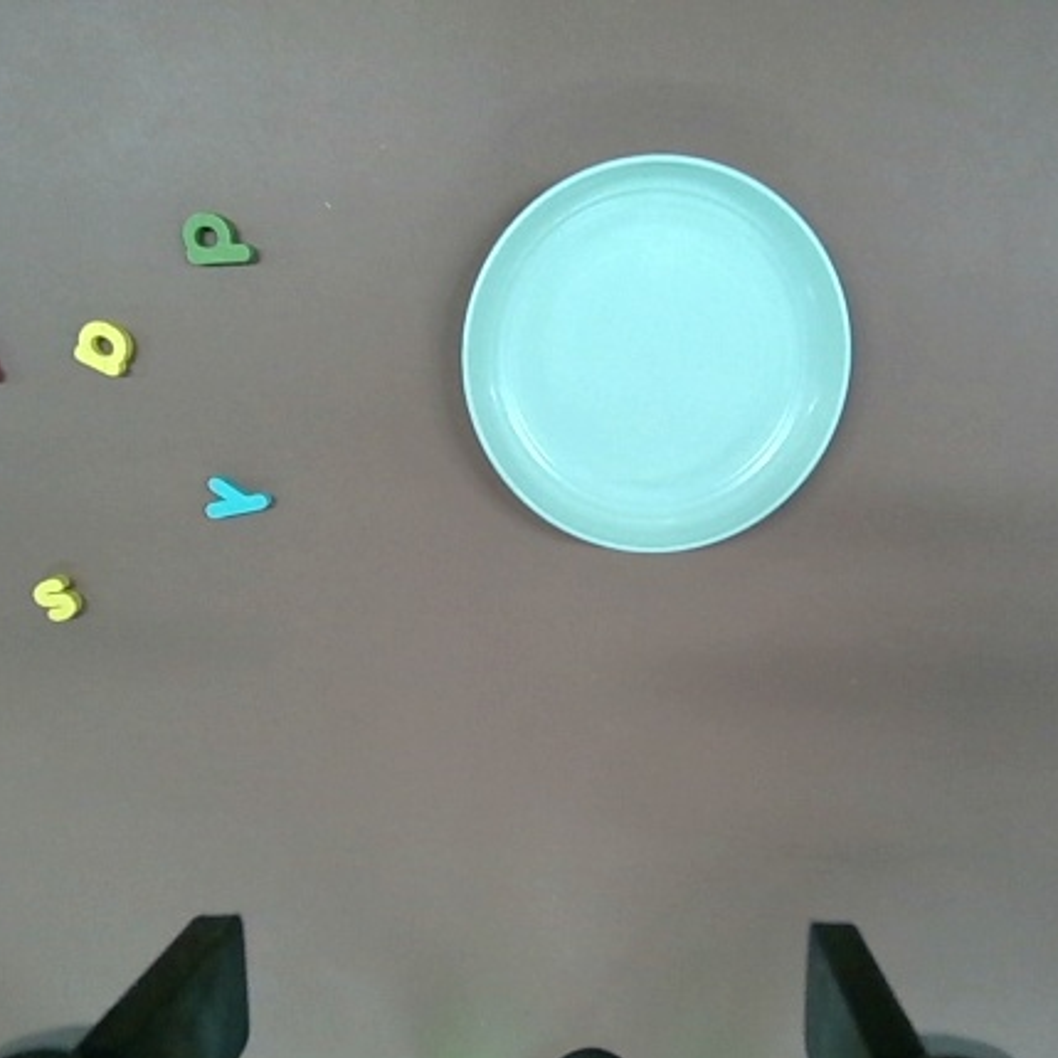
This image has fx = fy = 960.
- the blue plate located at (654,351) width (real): 20 cm
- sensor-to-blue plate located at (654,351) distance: 50 cm
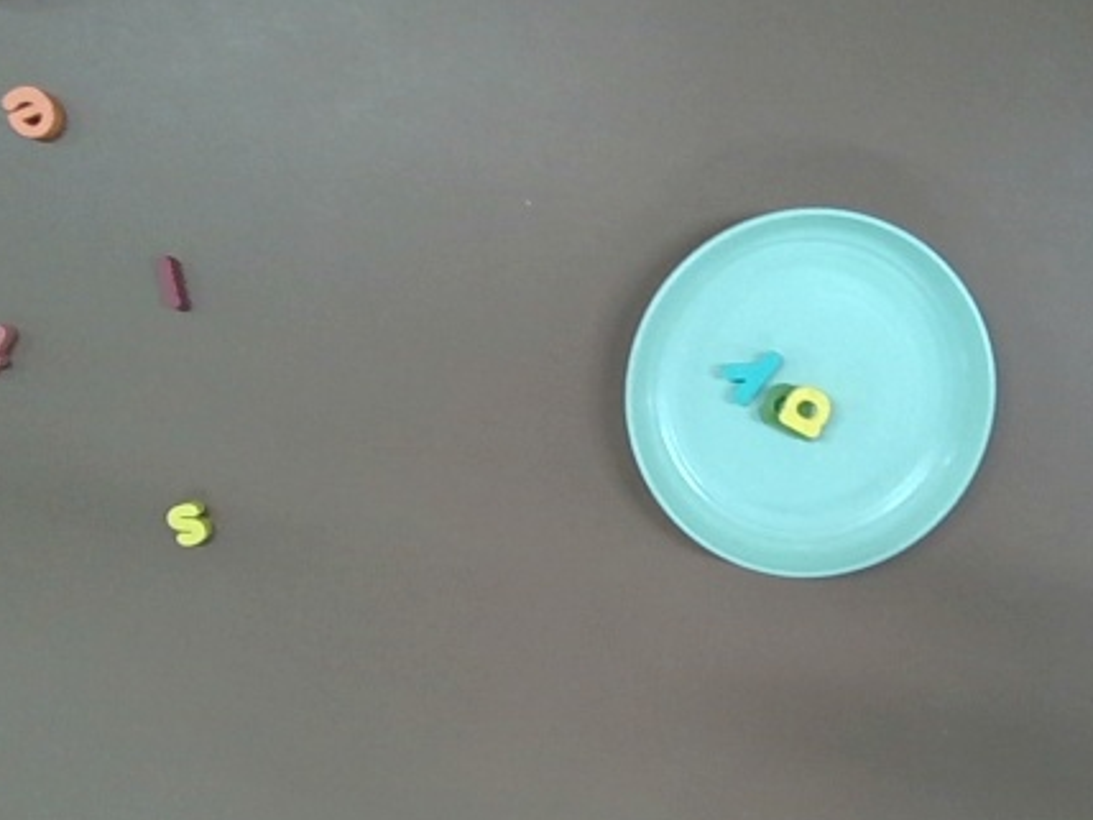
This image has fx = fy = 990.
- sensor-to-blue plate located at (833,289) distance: 54 cm
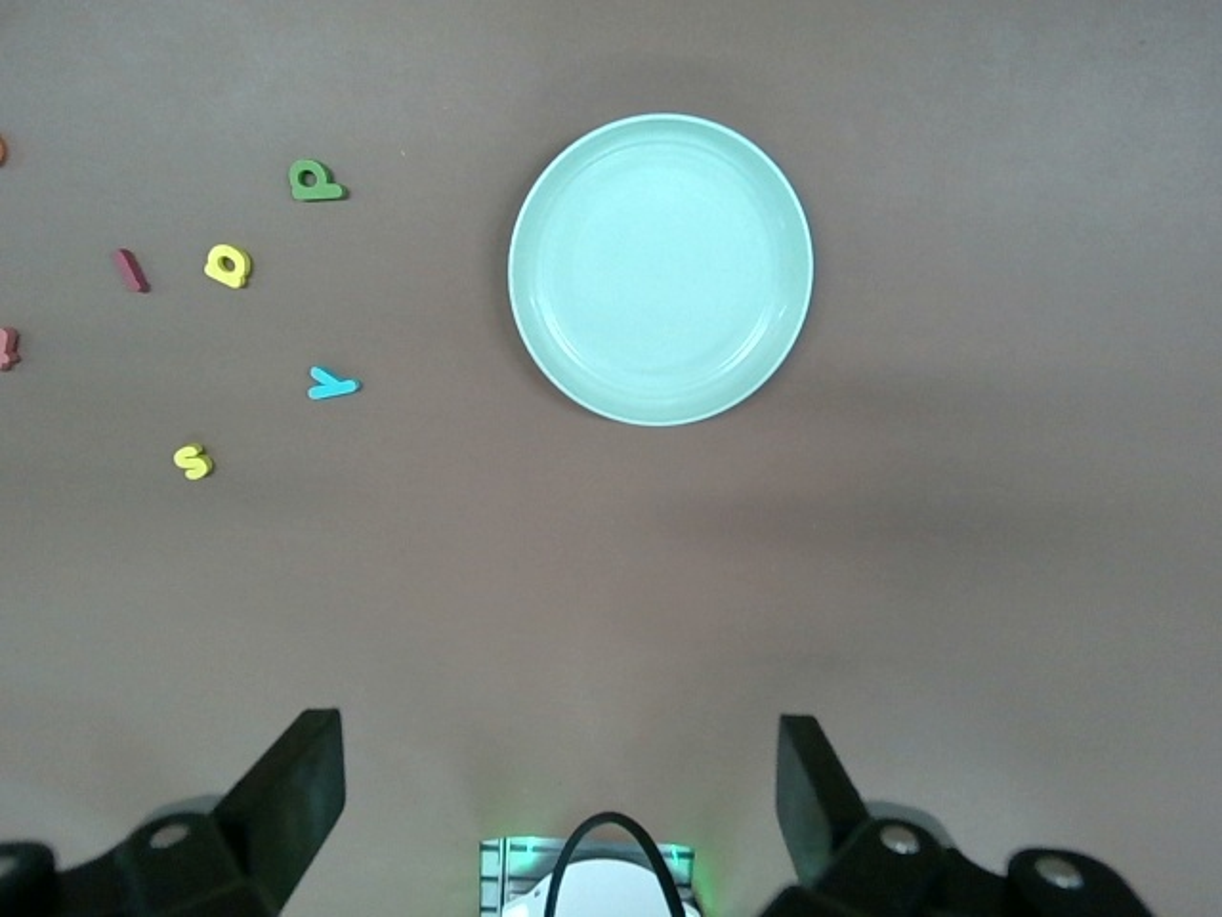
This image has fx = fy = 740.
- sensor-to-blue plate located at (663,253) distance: 50 cm
